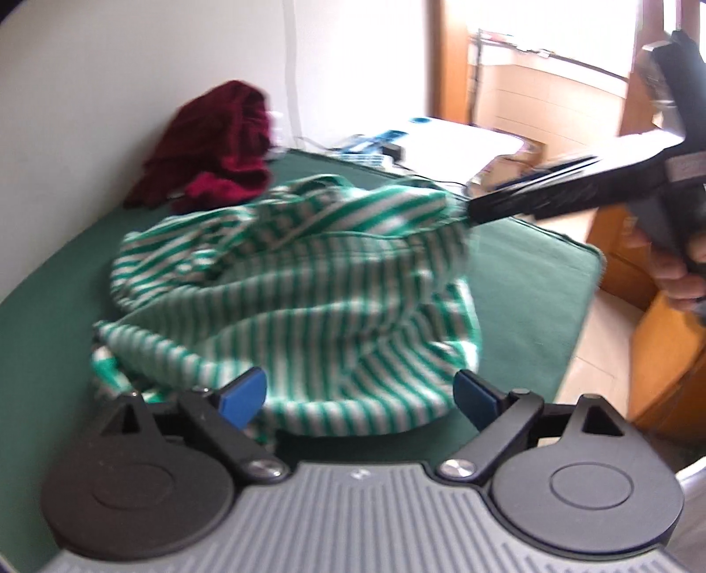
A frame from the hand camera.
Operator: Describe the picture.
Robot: A green and white striped cloth lies crumpled on a dark green surface with a dark red cloth beyond it, seen over a gripper, while a hand holds a black device at the right.
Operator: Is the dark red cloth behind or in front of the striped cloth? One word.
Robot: Behind
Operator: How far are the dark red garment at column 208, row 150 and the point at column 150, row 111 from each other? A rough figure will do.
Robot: Somewhere around 0.18m.
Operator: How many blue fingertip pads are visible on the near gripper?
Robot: There are two blue fingertip pads.
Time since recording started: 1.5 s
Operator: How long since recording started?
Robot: 1.5 seconds
